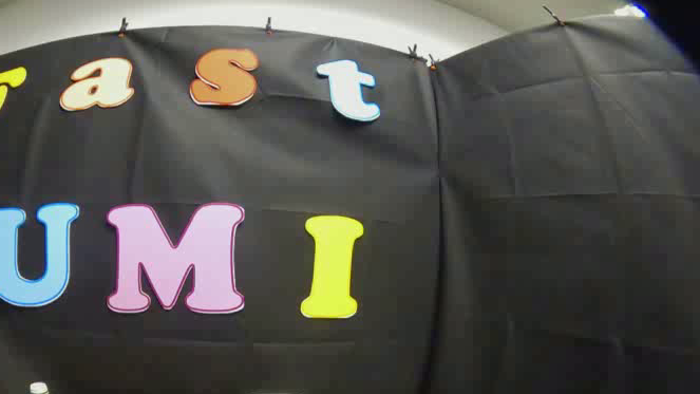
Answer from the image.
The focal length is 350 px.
depth difference (the point at (468, 134) farther than the point at (21, 228)) = 0.48 m.
further back: the point at (337, 76) or the point at (153, 145) = The point at (337, 76).
which nearer the point at (388, 102) vs the point at (423, 341) = The point at (423, 341).
depth of the point at (106, 69) = 0.84 m.
straight-line distance the point at (423, 341) to the point at (106, 69) = 1.44 m.
